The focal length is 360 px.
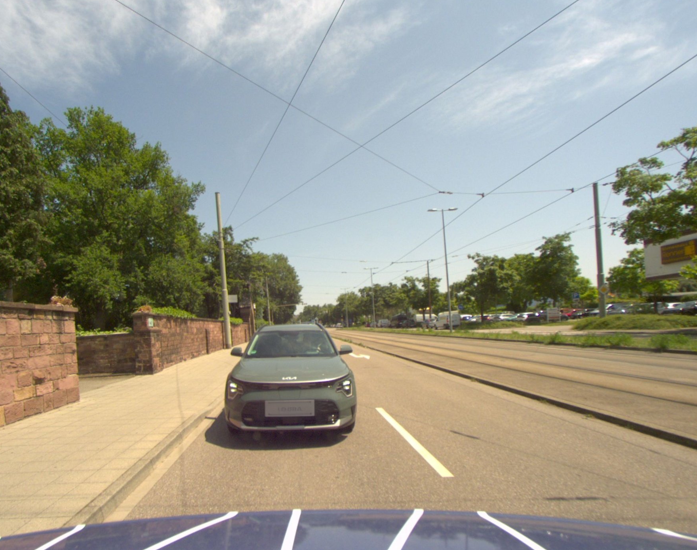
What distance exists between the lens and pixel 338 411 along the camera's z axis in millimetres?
4252

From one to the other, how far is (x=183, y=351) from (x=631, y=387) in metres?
14.4

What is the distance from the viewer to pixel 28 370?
17.4 feet

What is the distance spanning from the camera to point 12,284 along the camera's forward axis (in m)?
11.6

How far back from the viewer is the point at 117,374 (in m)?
10.9

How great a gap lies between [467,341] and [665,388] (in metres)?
15.5

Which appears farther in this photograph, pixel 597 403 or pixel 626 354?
pixel 626 354

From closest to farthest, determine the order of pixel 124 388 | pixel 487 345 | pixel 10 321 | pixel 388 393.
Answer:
1. pixel 10 321
2. pixel 388 393
3. pixel 124 388
4. pixel 487 345

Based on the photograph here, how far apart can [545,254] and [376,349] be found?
3198cm

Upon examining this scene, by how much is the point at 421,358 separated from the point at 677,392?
8.61m

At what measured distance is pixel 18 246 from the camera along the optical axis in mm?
11950

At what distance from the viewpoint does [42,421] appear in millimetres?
5395

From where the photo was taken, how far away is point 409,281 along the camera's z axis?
68.6 m

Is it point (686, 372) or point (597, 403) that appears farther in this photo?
point (686, 372)

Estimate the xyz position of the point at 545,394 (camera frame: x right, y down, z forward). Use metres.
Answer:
(3.94, 2.48, 7.74)

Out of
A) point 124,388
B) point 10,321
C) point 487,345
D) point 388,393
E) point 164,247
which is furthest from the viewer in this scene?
point 164,247

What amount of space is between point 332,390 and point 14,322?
5.41 meters

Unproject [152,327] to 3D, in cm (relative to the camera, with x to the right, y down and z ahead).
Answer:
(-676, 175, 1144)

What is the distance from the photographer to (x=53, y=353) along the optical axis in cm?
600

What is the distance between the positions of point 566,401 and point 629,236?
61.0 feet

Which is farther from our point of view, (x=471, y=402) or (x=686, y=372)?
(x=686, y=372)

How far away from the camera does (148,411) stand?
20.8ft

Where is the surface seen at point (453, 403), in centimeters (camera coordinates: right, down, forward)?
(208, 264, 743)
